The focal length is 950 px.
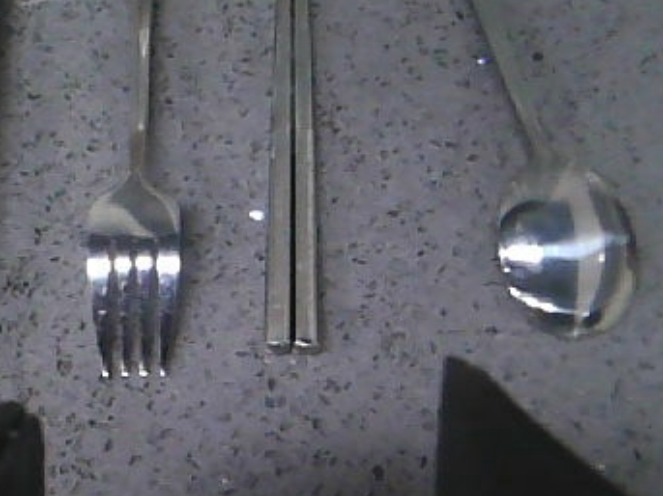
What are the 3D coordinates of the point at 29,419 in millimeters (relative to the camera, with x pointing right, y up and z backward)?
(-34, -19, -104)

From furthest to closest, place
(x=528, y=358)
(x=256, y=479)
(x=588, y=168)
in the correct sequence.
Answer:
(x=588, y=168)
(x=528, y=358)
(x=256, y=479)

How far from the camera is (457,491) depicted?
113mm

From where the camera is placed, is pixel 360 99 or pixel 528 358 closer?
pixel 528 358

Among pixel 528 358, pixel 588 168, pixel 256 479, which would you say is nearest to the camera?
pixel 256 479

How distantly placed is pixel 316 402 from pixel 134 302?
0.053m

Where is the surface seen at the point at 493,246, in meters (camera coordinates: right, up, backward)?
(0.044, 0.001, -0.266)

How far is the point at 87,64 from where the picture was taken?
27.8cm

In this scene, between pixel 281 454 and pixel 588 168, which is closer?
pixel 281 454

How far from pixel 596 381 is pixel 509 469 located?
0.164 metres

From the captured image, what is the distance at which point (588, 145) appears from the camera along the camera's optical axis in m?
0.283

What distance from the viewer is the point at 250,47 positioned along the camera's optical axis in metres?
0.287

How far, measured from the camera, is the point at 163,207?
252 millimetres

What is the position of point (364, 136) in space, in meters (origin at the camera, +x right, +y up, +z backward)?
(0.009, 0.033, -0.277)

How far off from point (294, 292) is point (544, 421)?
69 mm

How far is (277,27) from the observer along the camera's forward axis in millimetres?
288

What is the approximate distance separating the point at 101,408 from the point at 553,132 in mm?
150

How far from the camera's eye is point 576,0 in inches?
12.12

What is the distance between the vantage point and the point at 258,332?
0.248 meters

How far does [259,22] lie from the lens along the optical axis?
292mm

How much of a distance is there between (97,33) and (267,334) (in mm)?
111

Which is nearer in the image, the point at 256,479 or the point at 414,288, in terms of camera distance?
the point at 256,479

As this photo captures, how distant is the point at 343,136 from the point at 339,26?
41 millimetres
